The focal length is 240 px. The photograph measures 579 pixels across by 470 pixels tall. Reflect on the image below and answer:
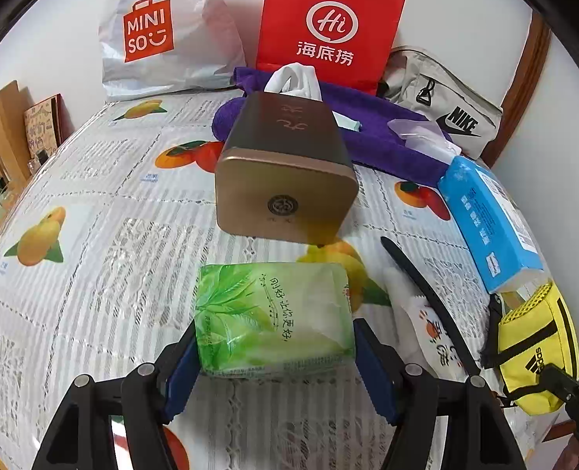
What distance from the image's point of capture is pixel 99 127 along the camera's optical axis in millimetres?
235

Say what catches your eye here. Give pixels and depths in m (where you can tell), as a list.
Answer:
- clear plastic bag (424, 135)
- bronze-ended dark box (287, 172): 0.124 m
- purple towel (381, 141): 0.231 m
- red paper bag (326, 32)
- green tissue pack (272, 320): 0.095 m
- black strap (424, 289): 0.148 m

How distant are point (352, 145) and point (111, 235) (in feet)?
0.773

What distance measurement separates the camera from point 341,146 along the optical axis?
145 mm

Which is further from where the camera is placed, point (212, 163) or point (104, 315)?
point (212, 163)

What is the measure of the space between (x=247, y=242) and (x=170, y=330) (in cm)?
7.7

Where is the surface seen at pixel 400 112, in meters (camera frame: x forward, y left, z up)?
(0.381, -0.213, 0.239)

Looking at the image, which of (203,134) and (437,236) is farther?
(203,134)

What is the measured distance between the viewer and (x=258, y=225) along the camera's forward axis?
0.153m

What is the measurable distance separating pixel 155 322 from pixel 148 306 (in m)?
0.011

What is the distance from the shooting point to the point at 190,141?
22.6 centimetres

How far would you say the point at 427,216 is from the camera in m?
0.227

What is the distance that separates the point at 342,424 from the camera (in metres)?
0.097

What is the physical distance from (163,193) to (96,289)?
3.67 inches

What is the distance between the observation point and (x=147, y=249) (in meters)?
0.139

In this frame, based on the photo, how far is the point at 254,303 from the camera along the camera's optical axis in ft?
0.324

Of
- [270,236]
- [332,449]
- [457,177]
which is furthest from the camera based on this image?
[457,177]

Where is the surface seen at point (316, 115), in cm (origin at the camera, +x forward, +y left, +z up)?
(16.9, -2.1, 9.3)
